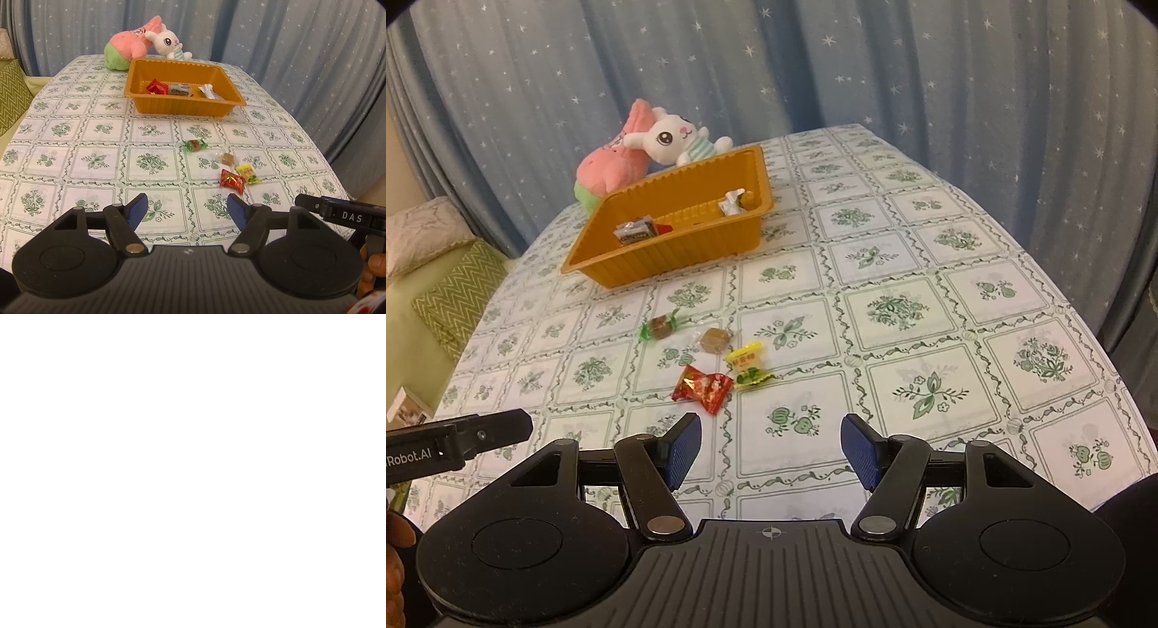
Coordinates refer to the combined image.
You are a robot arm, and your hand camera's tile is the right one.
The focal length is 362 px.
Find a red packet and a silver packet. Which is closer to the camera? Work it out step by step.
Red packet: pixel (703, 386), depth ~ 27.7 cm
Silver packet: pixel (734, 202), depth ~ 46.6 cm
Depths: 27.7 < 46.6
Answer: red packet
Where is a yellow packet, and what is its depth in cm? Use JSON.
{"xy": [750, 364], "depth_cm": 28.5}
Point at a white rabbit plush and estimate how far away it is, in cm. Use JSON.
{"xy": [675, 137], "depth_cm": 57.4}
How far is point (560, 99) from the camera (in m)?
0.773
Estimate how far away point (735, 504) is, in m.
0.218
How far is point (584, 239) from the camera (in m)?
0.438
